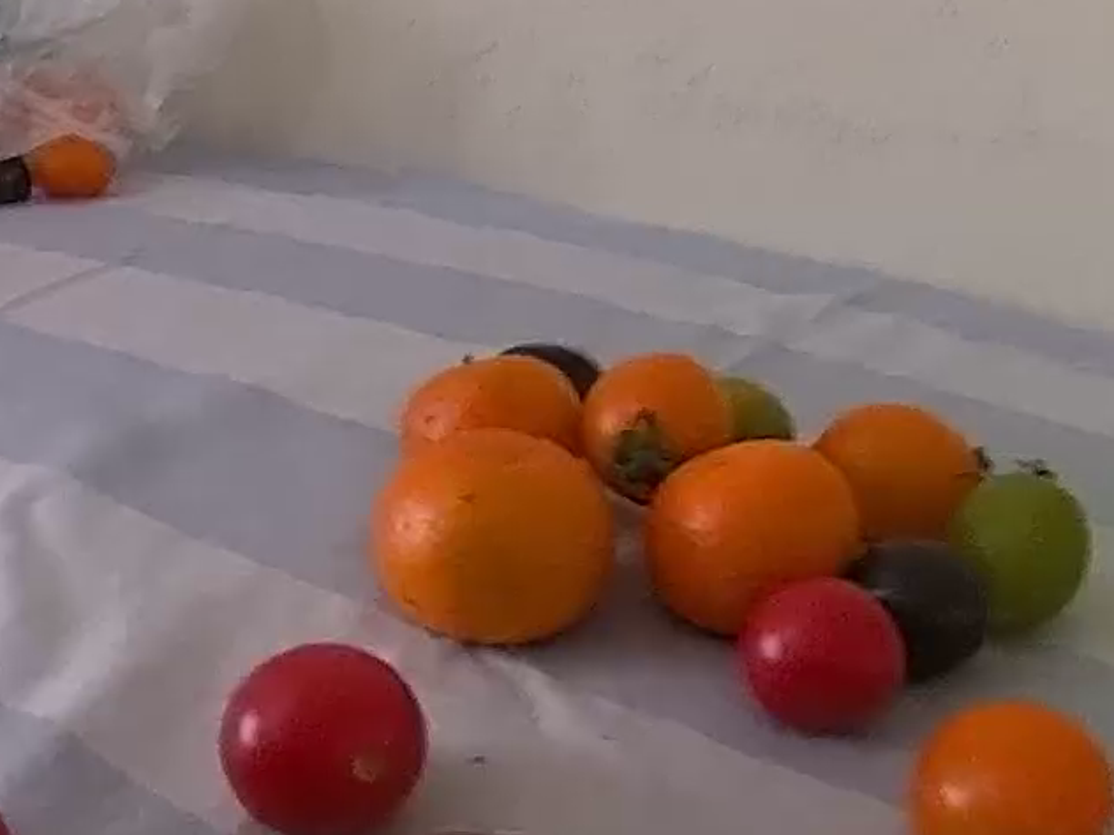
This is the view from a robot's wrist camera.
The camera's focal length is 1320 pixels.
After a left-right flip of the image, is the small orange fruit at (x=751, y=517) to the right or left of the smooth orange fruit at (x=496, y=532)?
Left.
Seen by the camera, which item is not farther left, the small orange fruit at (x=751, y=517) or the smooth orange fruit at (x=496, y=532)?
The small orange fruit.
